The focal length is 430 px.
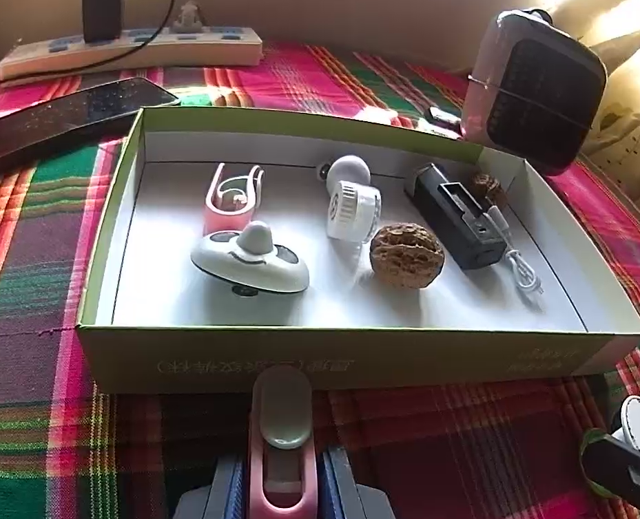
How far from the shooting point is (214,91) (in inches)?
12.27

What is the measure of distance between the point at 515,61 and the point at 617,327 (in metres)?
0.211

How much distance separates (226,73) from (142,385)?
0.313 metres

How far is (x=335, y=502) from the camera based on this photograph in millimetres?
83

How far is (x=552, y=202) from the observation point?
0.237 m

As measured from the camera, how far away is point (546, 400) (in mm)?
164

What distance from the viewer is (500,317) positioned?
191mm

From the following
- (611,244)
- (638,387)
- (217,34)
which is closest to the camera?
(638,387)

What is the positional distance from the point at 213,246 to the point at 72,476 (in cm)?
9.2

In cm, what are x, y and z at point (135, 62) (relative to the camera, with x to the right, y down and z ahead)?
(-16.2, -19.2, 34.1)

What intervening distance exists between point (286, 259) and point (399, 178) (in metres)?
0.130

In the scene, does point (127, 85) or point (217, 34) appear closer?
point (127, 85)

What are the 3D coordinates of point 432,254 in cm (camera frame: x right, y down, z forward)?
(4.6, -0.3, 17.1)

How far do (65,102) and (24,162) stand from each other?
2.78 inches

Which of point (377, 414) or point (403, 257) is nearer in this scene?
point (377, 414)

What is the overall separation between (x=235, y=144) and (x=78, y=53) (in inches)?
9.25

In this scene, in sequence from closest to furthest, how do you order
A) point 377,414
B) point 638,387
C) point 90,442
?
1. point 90,442
2. point 377,414
3. point 638,387

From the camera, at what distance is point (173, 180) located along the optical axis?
0.209 metres

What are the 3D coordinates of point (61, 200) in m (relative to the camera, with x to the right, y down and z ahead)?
(-0.129, -0.036, 0.187)

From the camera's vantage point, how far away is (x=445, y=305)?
187 mm

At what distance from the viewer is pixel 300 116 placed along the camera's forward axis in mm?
220

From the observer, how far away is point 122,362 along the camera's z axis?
10.8 centimetres
